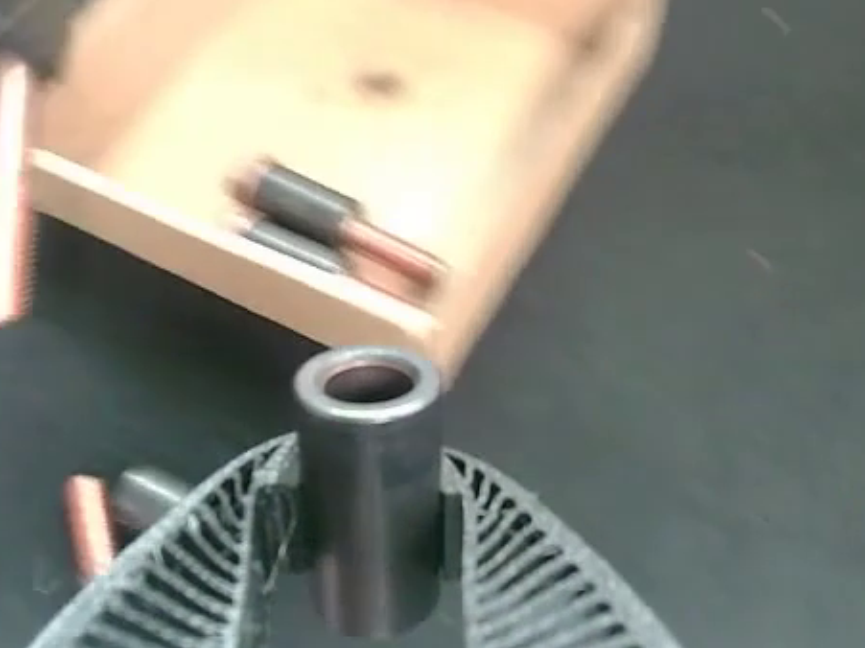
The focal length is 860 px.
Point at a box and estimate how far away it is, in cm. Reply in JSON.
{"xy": [365, 83], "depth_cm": 30.8}
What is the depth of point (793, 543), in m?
0.225
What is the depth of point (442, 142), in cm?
29.4
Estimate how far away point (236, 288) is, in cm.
25.4
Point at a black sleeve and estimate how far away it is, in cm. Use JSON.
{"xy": [365, 484], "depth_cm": 11.5}
